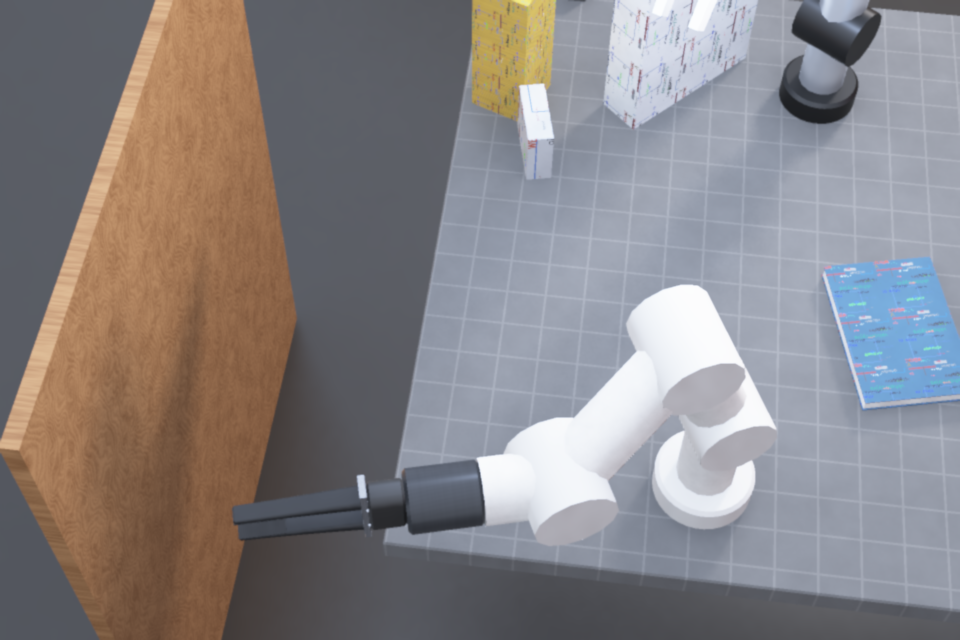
Which sits further from the lens, the surface at (781,59) or the surface at (915,366)? Answer in a sentence.
Out of the surface at (915,366) and the surface at (781,59), the one further from the camera is the surface at (781,59).
How far is the box seen at (535,131) from where the picture was taken (feet)? Answer in a sentence.
Seen from the camera, the box seen at (535,131) lies at a depth of 5.6 ft.
Camera distance of the surface at (29,137) (feet)? Answer in a sentence.
By my estimate, the surface at (29,137) is 9.7 ft from the camera.
Which is farther from the spot the photo was taken from, the surface at (242,588) or the surface at (359,224)? Answer in a sentence.
Between the surface at (359,224) and the surface at (242,588), the one that lies farther from the camera is the surface at (359,224).
